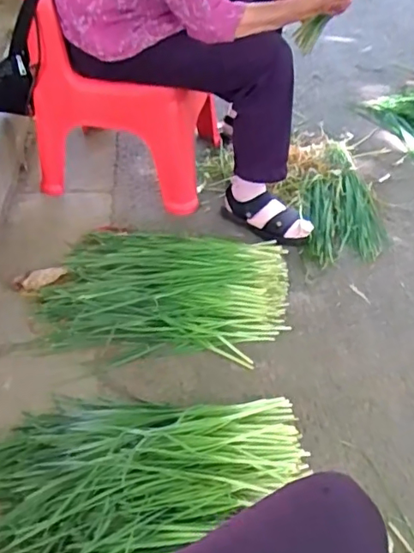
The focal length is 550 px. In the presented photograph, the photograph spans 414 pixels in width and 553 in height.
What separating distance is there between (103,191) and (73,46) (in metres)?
0.39

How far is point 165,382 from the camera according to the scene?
3.309ft

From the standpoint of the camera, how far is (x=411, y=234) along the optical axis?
4.323 ft

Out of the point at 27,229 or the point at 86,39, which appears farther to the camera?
the point at 27,229

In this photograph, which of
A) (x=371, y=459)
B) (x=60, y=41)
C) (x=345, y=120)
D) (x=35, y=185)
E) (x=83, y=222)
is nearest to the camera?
(x=371, y=459)

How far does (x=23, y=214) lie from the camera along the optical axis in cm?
141.1

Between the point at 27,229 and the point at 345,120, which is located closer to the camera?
the point at 27,229

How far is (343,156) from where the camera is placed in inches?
58.39

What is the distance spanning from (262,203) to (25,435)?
70.4 cm

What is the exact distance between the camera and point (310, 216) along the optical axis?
52.88 inches

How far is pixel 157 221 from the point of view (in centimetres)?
136.7

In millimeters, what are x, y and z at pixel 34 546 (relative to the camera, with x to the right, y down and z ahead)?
(-232, 364, 772)

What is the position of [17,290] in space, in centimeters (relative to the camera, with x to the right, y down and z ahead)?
(-38.8, 2.8, 115.2)

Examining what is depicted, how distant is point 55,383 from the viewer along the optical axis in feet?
3.29

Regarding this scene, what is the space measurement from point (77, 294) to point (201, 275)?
0.25m

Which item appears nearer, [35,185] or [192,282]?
[192,282]

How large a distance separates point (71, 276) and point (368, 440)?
65.5cm

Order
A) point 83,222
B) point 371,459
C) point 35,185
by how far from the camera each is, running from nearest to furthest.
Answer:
point 371,459 → point 83,222 → point 35,185

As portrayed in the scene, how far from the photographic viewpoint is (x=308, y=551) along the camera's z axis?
0.40 metres

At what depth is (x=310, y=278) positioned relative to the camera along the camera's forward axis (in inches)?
46.78

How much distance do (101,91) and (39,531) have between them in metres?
0.91

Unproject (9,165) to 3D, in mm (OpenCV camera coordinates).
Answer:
(-531, -299, 1498)

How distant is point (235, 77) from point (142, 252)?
39.1 cm
